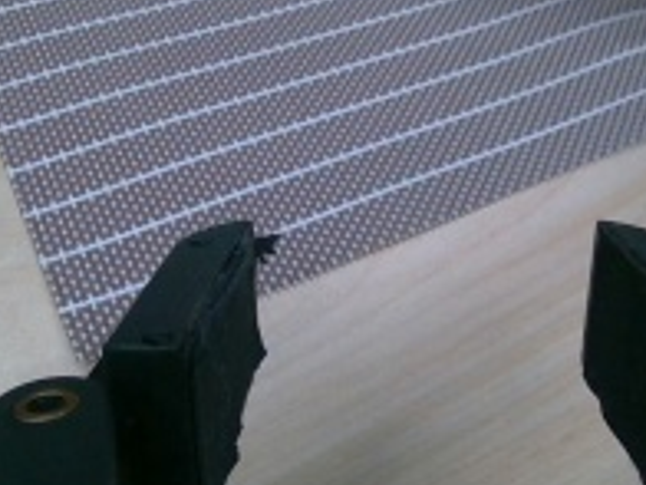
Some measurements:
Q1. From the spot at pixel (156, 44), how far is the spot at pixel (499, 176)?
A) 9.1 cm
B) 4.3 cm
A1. A)

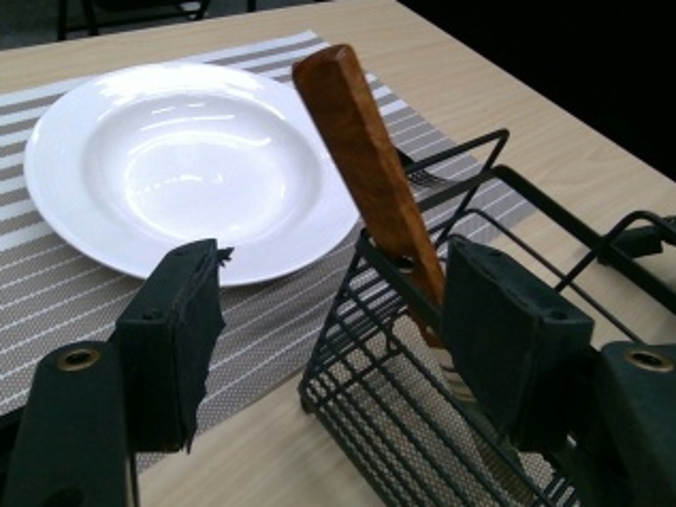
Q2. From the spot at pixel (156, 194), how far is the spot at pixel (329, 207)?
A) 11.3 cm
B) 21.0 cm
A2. A)

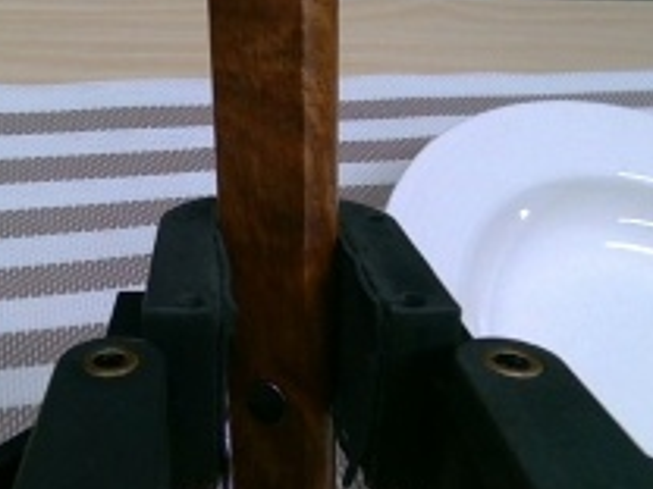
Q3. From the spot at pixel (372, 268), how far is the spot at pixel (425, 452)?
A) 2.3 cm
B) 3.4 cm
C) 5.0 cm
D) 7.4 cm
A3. A)

